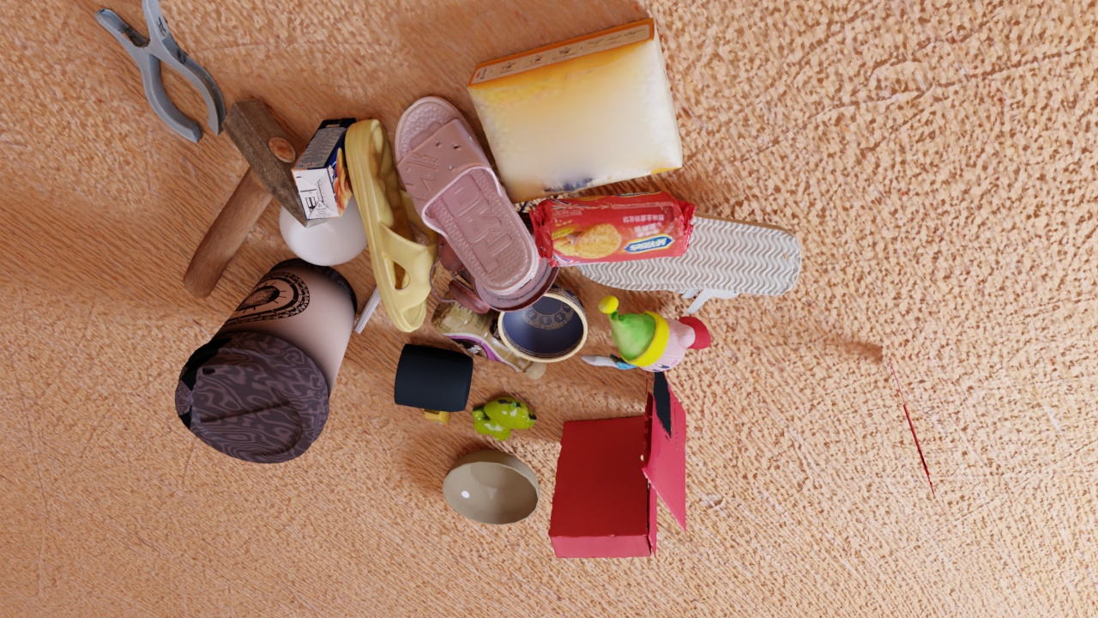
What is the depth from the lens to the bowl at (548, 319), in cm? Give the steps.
Opposite edges: (507, 347), (583, 308)
Physical size across the line of sight ≈ 10.9 cm
Size in the image = sqrt((583 - 507)^2 + (347 - 308)^2) = 85 px
Focal length ≈ 790 px
Distance = focal length * physical size / size in the image = 790 * 10.9 / 85 = 101.3 cm
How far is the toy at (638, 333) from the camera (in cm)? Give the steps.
Opposite edges: (598, 308), (710, 338)
Physical size across the line of sight ≈ 14.5 cm
Size in the image = sqrt((710 - 598)^2 + (338 - 308)^2) = 116 px
Distance = focal length * physical size / size in the image = 790 * 14.5 / 116 = 98.8 cm
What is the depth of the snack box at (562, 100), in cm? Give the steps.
Opposite edges: (486, 138), (670, 90)
Physical size across the line of sight ≈ 20.0 cm
Size in the image = sqrt((670 - 486)^2 + (138 - 90)^2) = 190 px
Distance = focal length * physical size / size in the image = 790 * 20.0 / 190 = 83.2 cm
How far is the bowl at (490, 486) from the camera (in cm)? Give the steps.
Opposite edges: (442, 487), (539, 488)
Physical size across the line of sight ≈ 15.1 cm
Size in the image = sqrt((539 - 442)^2 + (488 - 487)^2) = 97 px
Distance = focal length * physical size / size in the image = 790 * 15.1 / 97 = 123.0 cm
